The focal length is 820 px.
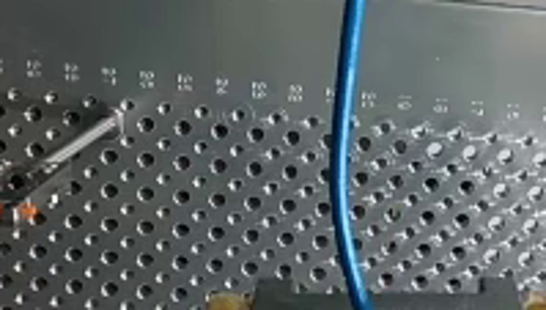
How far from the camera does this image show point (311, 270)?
480 mm

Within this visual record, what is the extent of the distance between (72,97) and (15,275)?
0.370ft

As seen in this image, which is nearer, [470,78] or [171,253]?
[470,78]

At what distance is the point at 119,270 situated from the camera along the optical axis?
49.1 cm

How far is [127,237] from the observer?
486mm

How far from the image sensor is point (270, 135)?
46.2 cm

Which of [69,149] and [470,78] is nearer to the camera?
[69,149]

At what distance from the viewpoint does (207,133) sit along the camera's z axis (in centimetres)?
46.5

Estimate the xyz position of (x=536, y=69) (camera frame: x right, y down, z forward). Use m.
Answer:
(0.142, -0.046, 0.436)

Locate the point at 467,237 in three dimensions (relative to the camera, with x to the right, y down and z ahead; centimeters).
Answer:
(11.1, 4.7, 46.3)

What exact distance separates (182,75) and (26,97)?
0.281 ft

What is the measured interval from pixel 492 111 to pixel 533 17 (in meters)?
0.05

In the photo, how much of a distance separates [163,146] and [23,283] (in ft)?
0.39

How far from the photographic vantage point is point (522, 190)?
453mm

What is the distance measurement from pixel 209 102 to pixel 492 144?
15.7 cm

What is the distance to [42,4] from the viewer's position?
45.8 cm

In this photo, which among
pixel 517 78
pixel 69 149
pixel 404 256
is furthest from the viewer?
pixel 404 256

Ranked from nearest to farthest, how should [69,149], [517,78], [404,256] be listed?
1. [69,149]
2. [517,78]
3. [404,256]

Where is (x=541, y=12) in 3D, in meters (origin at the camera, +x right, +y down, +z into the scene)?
(0.142, -0.076, 0.428)

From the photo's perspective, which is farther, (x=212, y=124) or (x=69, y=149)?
(x=212, y=124)

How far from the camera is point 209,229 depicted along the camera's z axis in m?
0.48

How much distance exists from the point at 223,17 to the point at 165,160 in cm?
8.6

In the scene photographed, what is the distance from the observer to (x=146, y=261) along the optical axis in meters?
0.49
